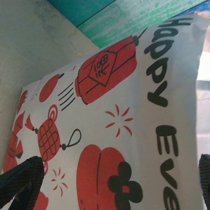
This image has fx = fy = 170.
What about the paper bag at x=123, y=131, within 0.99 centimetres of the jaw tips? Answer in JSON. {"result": false}
